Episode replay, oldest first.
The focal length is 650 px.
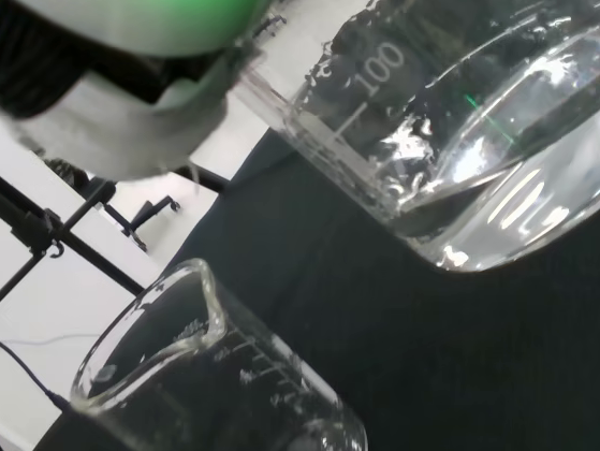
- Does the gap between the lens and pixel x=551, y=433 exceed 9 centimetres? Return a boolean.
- true
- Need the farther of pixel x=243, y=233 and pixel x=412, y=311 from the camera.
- pixel x=243, y=233
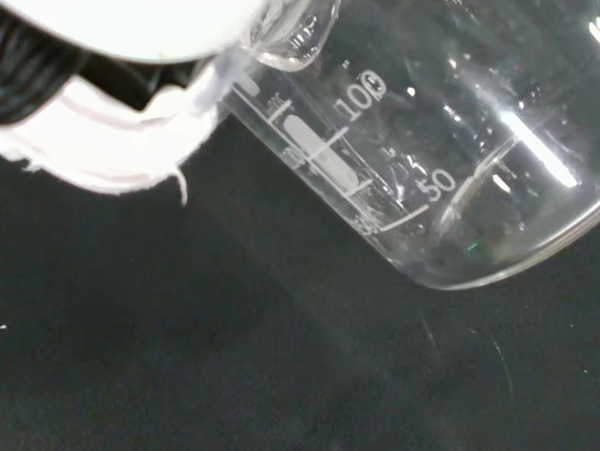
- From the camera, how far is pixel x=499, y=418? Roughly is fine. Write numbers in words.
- thirty centimetres
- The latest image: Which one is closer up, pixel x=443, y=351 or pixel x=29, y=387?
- pixel x=29, y=387
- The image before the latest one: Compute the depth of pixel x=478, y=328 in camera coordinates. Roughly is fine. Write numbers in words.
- twenty-seven centimetres
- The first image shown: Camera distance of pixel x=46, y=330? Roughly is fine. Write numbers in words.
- one hundred sixty-six centimetres
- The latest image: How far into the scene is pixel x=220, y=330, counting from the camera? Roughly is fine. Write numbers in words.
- twenty-six centimetres
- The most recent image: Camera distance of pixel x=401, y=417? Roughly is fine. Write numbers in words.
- twenty-eight centimetres
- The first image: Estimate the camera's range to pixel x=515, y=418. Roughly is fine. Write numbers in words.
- twenty-two centimetres
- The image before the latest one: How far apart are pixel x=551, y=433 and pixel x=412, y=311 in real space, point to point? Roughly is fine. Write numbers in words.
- ten centimetres
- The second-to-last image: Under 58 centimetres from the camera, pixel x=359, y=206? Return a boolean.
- true
